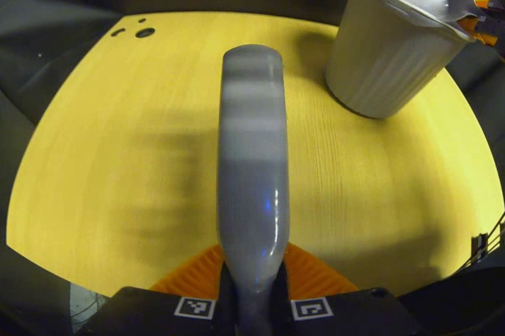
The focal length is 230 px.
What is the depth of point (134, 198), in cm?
25.9
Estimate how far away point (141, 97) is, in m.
0.347
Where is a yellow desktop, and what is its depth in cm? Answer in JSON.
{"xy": [122, 165], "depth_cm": 28.1}
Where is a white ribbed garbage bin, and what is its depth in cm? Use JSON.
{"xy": [384, 66], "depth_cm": 25.5}
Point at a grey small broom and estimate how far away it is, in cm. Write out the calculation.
Location: (252, 151)
Edges: (217, 217), (289, 217)
Size in pixels = 289 - 217 = 72 px
Real size: about 3.6 cm
Distance from the camera = focal length * real size / size in pixels = 230 * 3.6 / 72 = 11.5 cm
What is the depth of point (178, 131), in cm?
31.8
